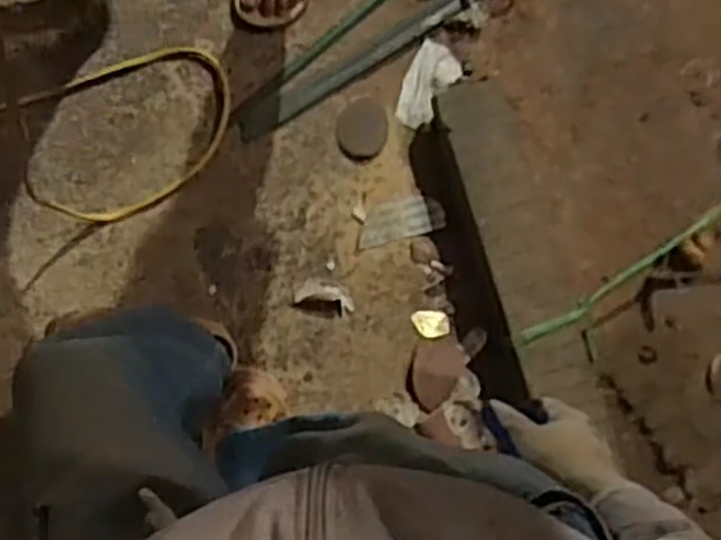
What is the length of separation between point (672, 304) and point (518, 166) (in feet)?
1.102

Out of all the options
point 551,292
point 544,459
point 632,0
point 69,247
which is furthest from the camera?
point 632,0

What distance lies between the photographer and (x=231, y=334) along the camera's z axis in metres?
1.241

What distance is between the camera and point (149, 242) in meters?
1.248

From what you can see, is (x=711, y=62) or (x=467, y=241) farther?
(x=711, y=62)

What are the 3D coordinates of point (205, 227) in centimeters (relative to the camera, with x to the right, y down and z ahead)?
(-22.9, -6.2, 126.7)

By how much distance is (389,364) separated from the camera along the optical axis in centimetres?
134.0

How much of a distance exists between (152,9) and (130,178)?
0.255 meters

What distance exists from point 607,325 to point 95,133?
845 millimetres

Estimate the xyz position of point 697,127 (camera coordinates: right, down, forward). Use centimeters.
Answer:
(52.7, -22.1, 146.8)

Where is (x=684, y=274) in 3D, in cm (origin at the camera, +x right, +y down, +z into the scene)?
(49.9, 1.1, 142.3)

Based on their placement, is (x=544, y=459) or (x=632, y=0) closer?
(x=544, y=459)

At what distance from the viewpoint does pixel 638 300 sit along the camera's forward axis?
142.4cm

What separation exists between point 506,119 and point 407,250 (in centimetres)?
23.8

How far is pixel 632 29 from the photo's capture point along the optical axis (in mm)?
1474

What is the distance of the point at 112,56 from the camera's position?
1.272 meters

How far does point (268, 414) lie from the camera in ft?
3.962

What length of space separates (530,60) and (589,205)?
0.805 feet

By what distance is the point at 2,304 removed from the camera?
1.186 m

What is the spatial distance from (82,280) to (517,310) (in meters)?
0.637

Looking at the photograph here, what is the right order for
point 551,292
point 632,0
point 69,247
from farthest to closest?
1. point 632,0
2. point 551,292
3. point 69,247

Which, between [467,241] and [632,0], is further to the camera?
[632,0]

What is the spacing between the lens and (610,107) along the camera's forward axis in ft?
4.747
